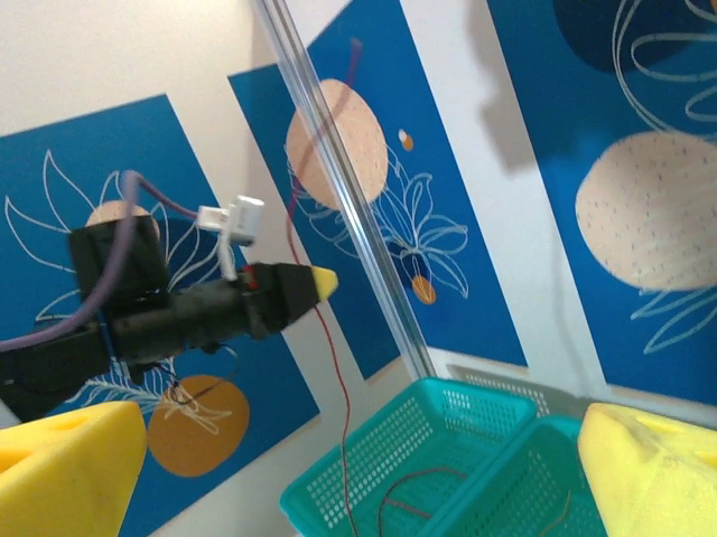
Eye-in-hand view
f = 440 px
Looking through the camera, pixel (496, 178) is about 0.578 m away.
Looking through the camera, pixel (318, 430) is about 0.823 m away.
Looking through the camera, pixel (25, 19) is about 0.612 m away.
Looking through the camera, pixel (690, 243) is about 0.426 m away.
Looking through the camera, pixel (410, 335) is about 0.902 m away.
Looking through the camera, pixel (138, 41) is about 0.683 m away.
